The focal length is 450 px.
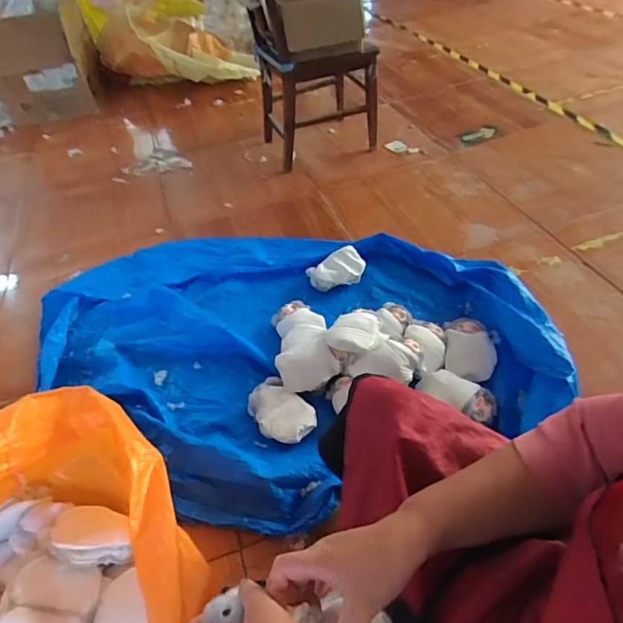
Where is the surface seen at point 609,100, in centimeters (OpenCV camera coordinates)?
(132.5, -93.8, 198.2)

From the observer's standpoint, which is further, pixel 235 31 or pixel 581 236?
pixel 235 31

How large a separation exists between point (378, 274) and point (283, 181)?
0.689 metres

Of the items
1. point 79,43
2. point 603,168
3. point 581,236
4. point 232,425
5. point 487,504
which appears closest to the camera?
point 487,504

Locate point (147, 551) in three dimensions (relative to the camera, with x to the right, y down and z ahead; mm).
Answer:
(-237, 346, 644)

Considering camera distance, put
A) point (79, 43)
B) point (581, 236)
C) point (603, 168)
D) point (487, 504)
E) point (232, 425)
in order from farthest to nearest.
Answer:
point (79, 43), point (603, 168), point (581, 236), point (232, 425), point (487, 504)

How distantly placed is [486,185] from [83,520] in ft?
5.329

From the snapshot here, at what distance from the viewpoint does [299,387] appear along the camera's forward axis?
1.081m

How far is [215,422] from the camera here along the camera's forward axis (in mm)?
1096

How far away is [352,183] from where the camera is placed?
5.948 ft

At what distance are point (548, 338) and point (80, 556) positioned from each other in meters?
1.042

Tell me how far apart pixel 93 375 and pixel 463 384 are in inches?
38.23

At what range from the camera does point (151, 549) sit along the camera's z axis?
25.43 inches

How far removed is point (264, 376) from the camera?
1.176m

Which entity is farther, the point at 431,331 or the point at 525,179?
the point at 525,179

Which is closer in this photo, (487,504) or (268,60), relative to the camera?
(487,504)

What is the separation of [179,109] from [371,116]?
103.9 centimetres

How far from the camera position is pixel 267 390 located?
108.5cm

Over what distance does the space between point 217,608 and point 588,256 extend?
1.431 m

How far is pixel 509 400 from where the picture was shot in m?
1.031

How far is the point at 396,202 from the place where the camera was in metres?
1.677

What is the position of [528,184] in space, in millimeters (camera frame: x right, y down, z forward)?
(805, -471, 1654)

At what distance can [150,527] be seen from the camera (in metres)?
0.671
